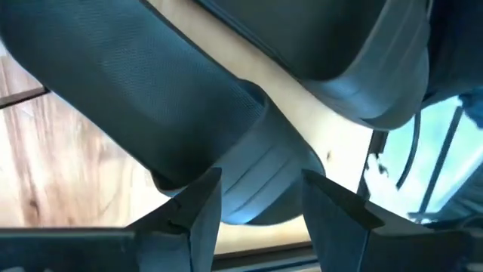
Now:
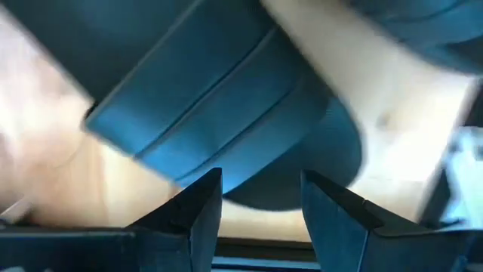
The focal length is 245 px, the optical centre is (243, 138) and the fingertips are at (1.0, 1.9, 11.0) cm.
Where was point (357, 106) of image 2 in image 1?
[314, 147]
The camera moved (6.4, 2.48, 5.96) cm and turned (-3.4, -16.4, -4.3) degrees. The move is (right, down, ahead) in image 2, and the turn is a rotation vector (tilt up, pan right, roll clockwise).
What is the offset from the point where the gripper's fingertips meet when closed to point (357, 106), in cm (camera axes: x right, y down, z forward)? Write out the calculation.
Same point in image 1: (314, 147)
Lens distortion: small
Corrected for the turn = (314, 147) rotated by (3.4, 16.4, 4.3) degrees = (399, 142)
Disparity in x = 399 − 357 = 42 px
Pixels from centre = 399 − 243 = 156 px
Depth = (focal length × move right − pixels from centre × move ahead) ÷ disparity = (245 × 6.4 − 156 × 5.96) ÷ 42 = (1568 − 929.76) ÷ 42 = 638.24 ÷ 42 = 15.2 cm
Right of the camera = (x − centre x) × depth ÷ focal length = (357 − 243) × 15.2 ÷ 245 = 7.1 cm
Down from the camera = (y − centre y) × depth ÷ focal length = (106 − 138) × 15.2 ÷ 245 = -2.0 cm
From the fingertips = (right, down, depth) − fingertips = (7.1, -2.0, 15.2) − (1.0, 1.9, 11.0) = (6.1, -3.9, 4.2) cm
Between the fingers? no
